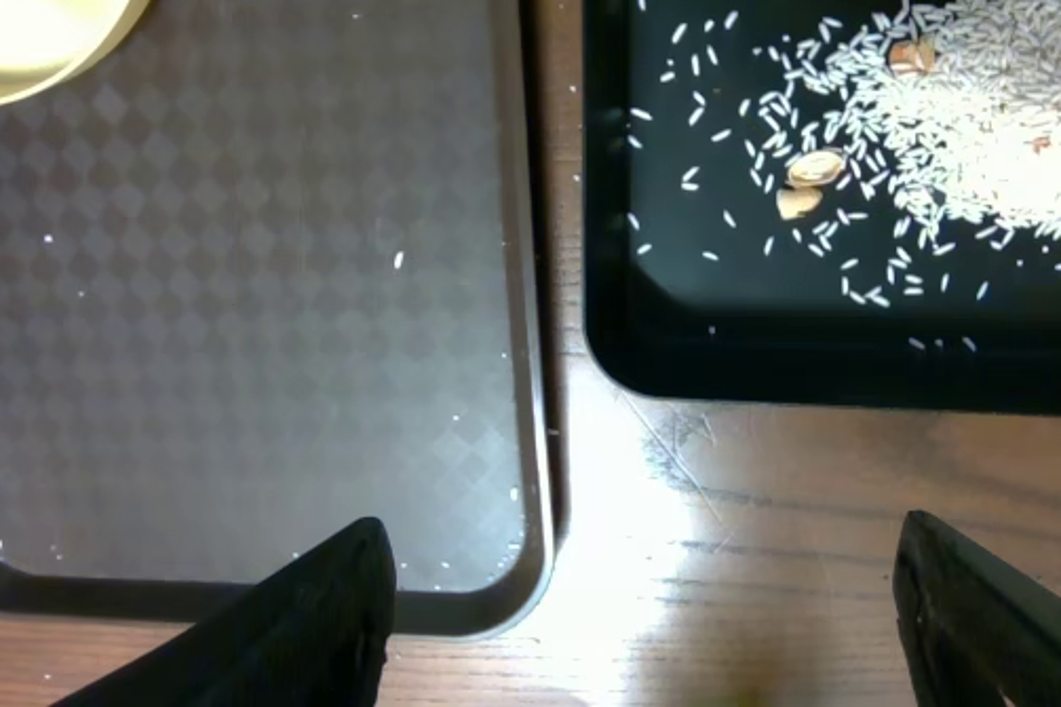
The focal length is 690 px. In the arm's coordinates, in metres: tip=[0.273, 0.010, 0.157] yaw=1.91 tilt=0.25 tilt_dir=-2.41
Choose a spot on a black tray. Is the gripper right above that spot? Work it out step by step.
Black tray: pixel (743, 328)
Where the gripper would land: (676, 329)
Error right in the picture ~ 0.025 m
Error up in the picture ~ 0.002 m
Picture right, in the arm's axes = (cos(yaw), sin(yaw)) = (cos(1.91), sin(1.91)) = (-0.333, 0.943)
Picture up, in the arm's axes = (-sin(yaw), cos(yaw)) = (-0.943, -0.333)
Move = error right * picture right + error up * picture up = 0.025 * (-0.333, 0.943) + 0.002 * (-0.943, -0.333) = (-0.010, 0.023) m
Target = tip + move = (0.273, 0.010) + (-0.010, 0.023) = (0.263, 0.033) m
Length of the move = sqrt((-0.010)**2 + 0.023**2) = 0.025 m
Lined up (within 0.02 m)? 0.025 >= 0.02, so no
